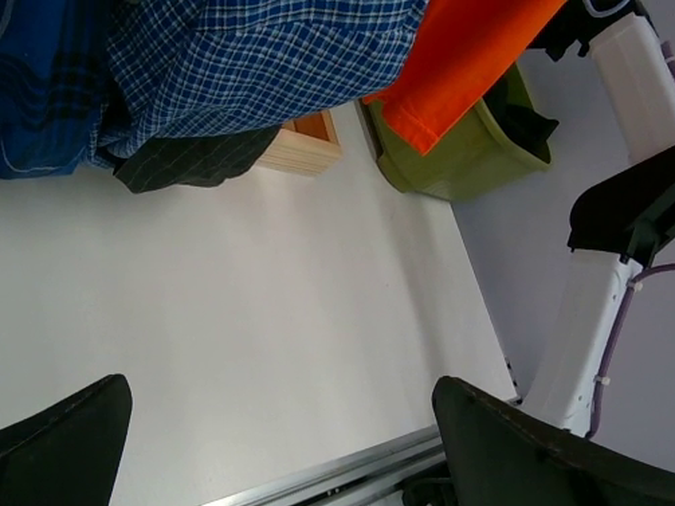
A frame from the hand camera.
aligned with the shirt near (x=201, y=67) within 2 centimetres? no
Does the TCP fall short of the shirt near (x=201, y=67) after 20 centimetres along its heading? no
